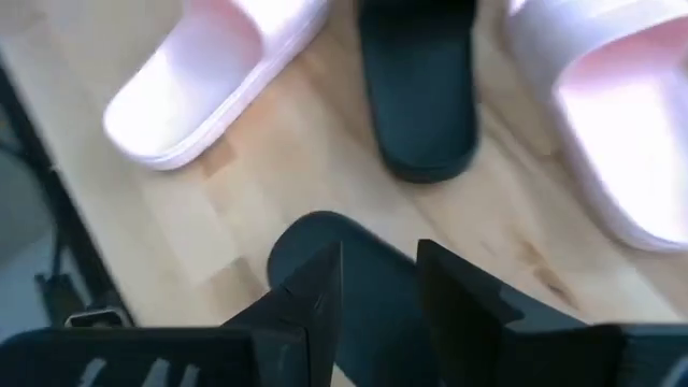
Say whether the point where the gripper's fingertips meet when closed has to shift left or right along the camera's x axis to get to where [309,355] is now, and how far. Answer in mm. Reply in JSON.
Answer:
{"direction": "left", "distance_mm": 18}

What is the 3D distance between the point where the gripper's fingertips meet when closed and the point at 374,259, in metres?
0.118

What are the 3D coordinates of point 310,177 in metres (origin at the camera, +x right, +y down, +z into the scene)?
(-0.032, -0.012, 0.273)

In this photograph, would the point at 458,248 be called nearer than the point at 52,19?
Yes

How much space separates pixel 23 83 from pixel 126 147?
6.45 inches

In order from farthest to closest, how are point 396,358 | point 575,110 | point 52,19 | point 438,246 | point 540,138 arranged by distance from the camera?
point 52,19 → point 540,138 → point 575,110 → point 396,358 → point 438,246

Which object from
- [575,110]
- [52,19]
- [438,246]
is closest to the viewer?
[438,246]

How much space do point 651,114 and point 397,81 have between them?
0.180 m

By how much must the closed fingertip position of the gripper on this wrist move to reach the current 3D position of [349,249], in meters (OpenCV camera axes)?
(-0.011, 0.018, 0.118)

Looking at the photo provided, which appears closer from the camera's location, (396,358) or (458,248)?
(396,358)

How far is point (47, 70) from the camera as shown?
318 mm

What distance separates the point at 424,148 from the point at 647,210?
0.149 metres

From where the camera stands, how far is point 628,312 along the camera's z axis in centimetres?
23.4

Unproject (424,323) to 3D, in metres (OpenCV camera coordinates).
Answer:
(0.046, 0.081, 0.217)

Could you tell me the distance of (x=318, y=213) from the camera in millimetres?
235

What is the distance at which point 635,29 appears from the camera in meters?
0.214

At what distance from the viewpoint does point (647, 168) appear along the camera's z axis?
0.236 meters

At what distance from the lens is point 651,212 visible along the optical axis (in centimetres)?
22.3

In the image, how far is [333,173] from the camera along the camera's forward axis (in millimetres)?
273

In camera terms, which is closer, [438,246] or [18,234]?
[438,246]

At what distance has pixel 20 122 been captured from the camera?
0.307m

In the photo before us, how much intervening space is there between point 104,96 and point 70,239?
0.417 ft

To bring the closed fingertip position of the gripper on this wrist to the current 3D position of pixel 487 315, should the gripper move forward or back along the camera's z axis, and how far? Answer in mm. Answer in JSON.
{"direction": "back", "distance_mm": 47}

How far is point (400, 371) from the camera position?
21.2 centimetres

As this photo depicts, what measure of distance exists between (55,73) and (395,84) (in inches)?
12.28

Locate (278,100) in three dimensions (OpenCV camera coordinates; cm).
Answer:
(-6.1, -7.8, 29.2)

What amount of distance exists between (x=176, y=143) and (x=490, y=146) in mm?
240
